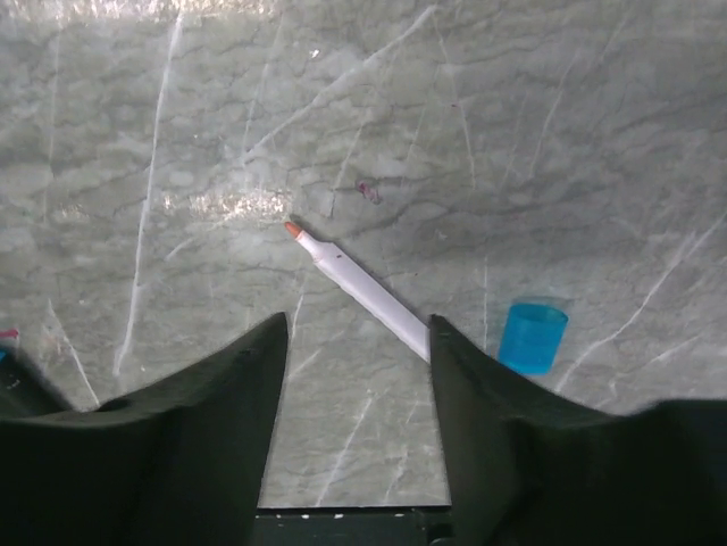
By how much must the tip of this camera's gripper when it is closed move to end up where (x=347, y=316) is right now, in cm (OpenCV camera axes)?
(-0.7, 0.3, 6.5)

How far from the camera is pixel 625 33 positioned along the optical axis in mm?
162

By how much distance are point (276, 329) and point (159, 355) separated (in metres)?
0.127

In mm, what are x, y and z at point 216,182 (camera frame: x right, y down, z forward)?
(-65, -37, 186)

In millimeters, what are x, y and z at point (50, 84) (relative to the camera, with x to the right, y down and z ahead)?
(-124, -72, 170)

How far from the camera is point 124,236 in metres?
0.196

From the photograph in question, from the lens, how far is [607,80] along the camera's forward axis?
0.169 m

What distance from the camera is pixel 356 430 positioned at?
24.6cm

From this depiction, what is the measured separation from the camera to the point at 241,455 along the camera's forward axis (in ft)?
0.312

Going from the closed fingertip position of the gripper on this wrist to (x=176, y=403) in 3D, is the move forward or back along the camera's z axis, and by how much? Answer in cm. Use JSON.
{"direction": "back", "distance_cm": 7.3}

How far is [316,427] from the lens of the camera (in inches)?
9.65

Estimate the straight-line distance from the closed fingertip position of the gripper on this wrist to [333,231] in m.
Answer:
0.059

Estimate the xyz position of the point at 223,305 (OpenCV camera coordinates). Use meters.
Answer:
(-0.071, 0.016, 0.212)

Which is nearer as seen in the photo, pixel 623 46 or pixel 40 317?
pixel 623 46

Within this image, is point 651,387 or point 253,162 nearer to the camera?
point 253,162

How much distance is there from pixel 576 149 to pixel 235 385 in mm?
159

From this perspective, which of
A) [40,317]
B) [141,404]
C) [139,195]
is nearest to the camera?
[141,404]

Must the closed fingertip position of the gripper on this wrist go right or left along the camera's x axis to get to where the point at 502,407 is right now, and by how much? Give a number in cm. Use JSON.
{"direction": "right", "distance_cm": 2.7}

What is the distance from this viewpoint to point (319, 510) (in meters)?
0.275

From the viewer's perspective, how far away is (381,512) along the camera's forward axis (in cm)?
27.5

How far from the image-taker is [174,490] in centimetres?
6.5

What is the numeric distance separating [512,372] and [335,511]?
226 millimetres

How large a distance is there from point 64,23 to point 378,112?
119 mm

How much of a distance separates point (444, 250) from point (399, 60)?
0.080 m

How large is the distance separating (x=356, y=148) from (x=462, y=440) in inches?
4.99

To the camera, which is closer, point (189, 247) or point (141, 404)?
point (141, 404)

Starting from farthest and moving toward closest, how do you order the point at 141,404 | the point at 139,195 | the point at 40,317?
the point at 40,317 > the point at 139,195 > the point at 141,404
